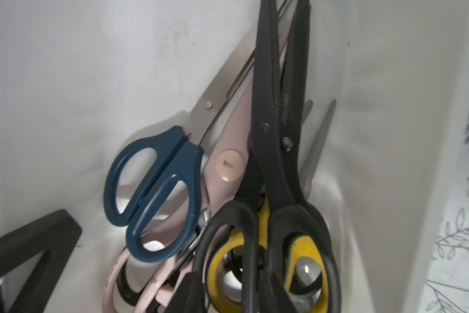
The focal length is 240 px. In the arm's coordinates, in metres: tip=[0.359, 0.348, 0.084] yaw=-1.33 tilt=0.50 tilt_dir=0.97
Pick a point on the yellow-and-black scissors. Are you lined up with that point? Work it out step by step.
Yellow-and-black scissors: at (304, 245)
Spot straight below the gripper: (235, 275)
Error right in the picture ≈ 0.026 m
Error up in the picture ≈ 0.009 m
Picture right, in the arm's axes = (cos(yaw), sin(yaw)) = (cos(-1.33), sin(-1.33)) = (0.238, -0.971)
Picture up, in the arm's axes = (-sin(yaw), cos(yaw)) = (0.971, 0.238)
Move = error right × picture right + error up × picture up = 0.026 × (0.238, -0.971) + 0.009 × (0.971, 0.238) = (0.015, -0.023) m
Goal = tip + move = (0.359, 0.348) + (0.015, -0.023) = (0.374, 0.325) m
Distance to move = √(0.015² + (-0.023)²) = 0.027 m
Lined up (within 0.02 m)? 0.027 ≥ 0.02, so no
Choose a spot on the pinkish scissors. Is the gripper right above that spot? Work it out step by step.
Pinkish scissors: at (229, 165)
Spot straight below the gripper: (235, 275)
Error right in the picture ≈ -0.014 m
Error up in the picture ≈ 0.039 m
Picture right, in the arm's axes = (cos(yaw), sin(yaw)) = (cos(-1.33), sin(-1.33)) = (0.238, -0.971)
Picture up, in the arm's axes = (-sin(yaw), cos(yaw)) = (0.971, 0.238)
Move = error right × picture right + error up × picture up = -0.014 × (0.238, -0.971) + 0.039 × (0.971, 0.238) = (0.035, 0.023) m
Goal = tip + move = (0.359, 0.348) + (0.035, 0.023) = (0.394, 0.371) m
Distance to move = √(0.035² + 0.023²) = 0.042 m
Lined up (within 0.02 m)? 0.042 ≥ 0.02, so no
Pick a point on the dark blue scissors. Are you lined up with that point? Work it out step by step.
Dark blue scissors: at (178, 165)
Spot straight below the gripper: (235, 275)
Error right in the picture ≈ -0.042 m
Error up in the picture ≈ 0.038 m
Picture right, in the arm's axes = (cos(yaw), sin(yaw)) = (cos(-1.33), sin(-1.33)) = (0.238, -0.971)
Picture up, in the arm's axes = (-sin(yaw), cos(yaw)) = (0.971, 0.238)
Move = error right × picture right + error up × picture up = -0.042 × (0.238, -0.971) + 0.038 × (0.971, 0.238) = (0.027, 0.050) m
Goal = tip + move = (0.359, 0.348) + (0.027, 0.050) = (0.386, 0.398) m
Distance to move = √(0.027² + 0.050²) = 0.057 m
Lined up (within 0.02 m)? 0.057 ≥ 0.02, so no
